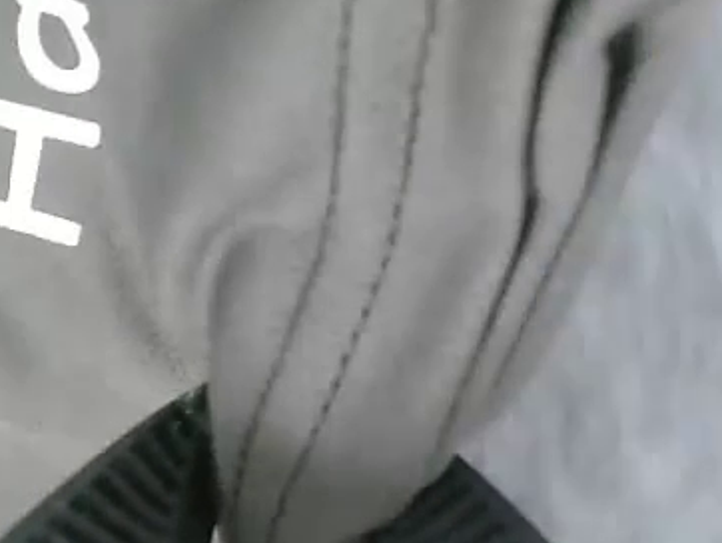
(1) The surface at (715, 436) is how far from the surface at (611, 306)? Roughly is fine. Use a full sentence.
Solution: The distance of the surface at (611, 306) from the surface at (715, 436) is about 4 cm.
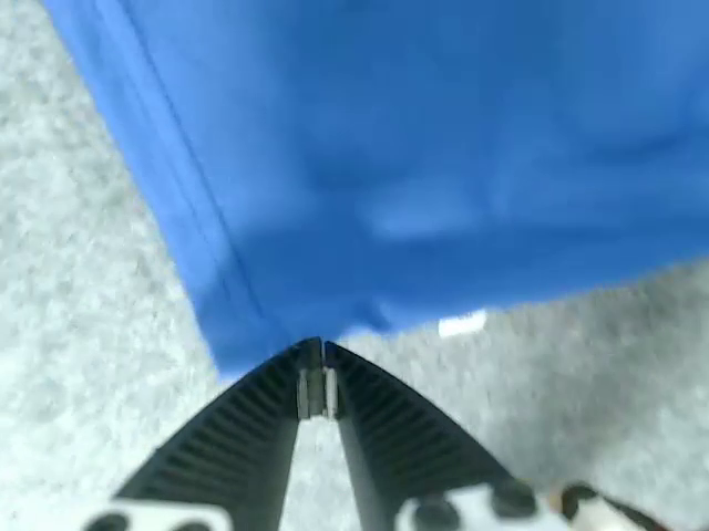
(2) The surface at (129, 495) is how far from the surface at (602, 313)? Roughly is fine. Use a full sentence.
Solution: The distance of the surface at (602, 313) from the surface at (129, 495) is about 15 cm.
